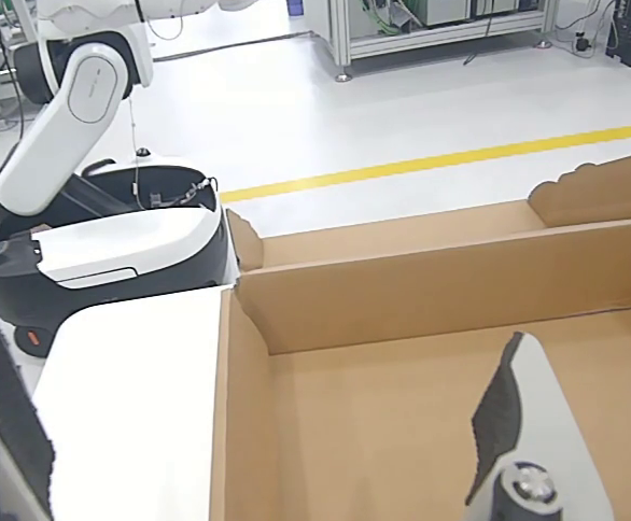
How far would I have to move to get from the point at column 558, row 47 to the point at column 386, row 231 in a straight line? (Unit: m)
=> 2.96 metres.
Which of these is closer to the viewer: the point at column 260, row 137 or the point at column 386, row 231?
=> The point at column 386, row 231.
The point at column 558, row 47 — depth? (Unit: m)
=> 3.04 metres.
What is the depth value of the point at column 460, row 370? (Unit: m)
=> 0.36 metres.
Tell me if the point at column 51, row 323 is beyond 0.8 metres from the camera. (yes/no)
=> Yes.
